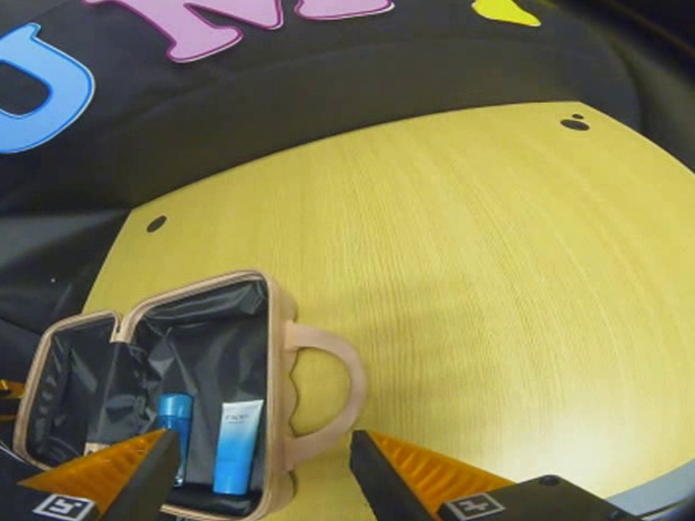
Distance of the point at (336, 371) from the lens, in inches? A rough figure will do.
The depth is 12 inches.

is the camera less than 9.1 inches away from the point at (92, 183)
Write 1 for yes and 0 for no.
0

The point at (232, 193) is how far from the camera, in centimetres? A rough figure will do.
Roughly 61 centimetres.

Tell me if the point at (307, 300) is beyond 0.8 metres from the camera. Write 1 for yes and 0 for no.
0

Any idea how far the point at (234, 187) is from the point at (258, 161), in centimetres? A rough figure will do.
I'd say 9 centimetres.

